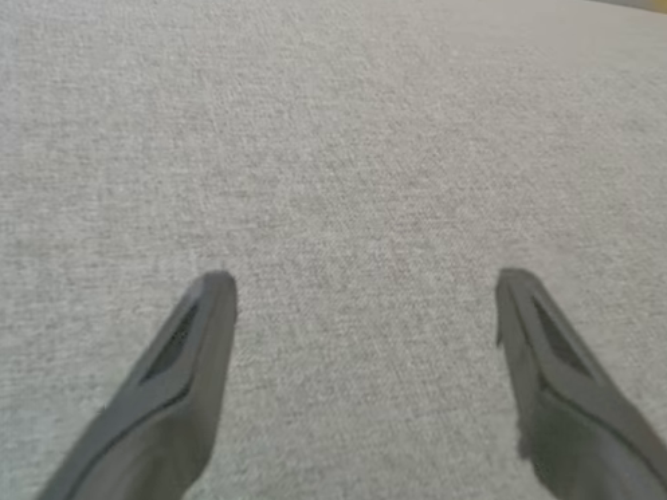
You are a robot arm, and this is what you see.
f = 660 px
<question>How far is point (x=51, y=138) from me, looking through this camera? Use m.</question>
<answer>I'd estimate 0.165 m.</answer>
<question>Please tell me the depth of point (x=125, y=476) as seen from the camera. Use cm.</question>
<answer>I'd estimate 7.1 cm.</answer>
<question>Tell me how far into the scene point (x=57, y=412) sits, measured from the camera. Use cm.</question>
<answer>Roughly 11.6 cm from the viewpoint.</answer>
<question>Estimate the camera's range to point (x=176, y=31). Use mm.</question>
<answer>221 mm from the camera.</answer>
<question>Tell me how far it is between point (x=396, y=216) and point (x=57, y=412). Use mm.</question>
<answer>About 94 mm.</answer>
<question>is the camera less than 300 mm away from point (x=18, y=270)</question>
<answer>yes</answer>
